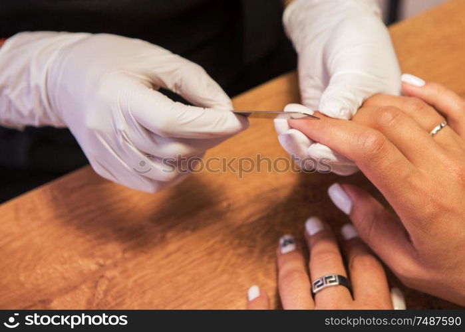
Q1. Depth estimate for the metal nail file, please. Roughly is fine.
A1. 15 inches.

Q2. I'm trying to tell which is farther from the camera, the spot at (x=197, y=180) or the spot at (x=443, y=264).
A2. The spot at (x=197, y=180).

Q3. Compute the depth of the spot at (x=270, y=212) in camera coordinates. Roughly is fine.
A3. 17 inches.

